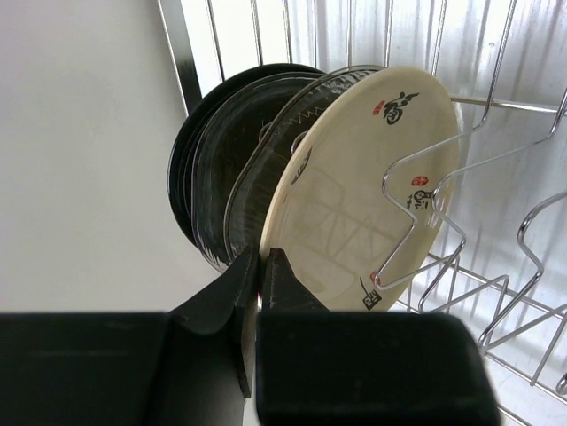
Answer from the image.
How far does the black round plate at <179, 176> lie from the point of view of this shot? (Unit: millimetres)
206mm
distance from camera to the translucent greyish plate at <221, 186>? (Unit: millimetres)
193mm
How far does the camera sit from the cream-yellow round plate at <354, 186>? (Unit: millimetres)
168mm
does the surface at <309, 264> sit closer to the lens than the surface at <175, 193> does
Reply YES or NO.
YES
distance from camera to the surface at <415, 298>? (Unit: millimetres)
303mm
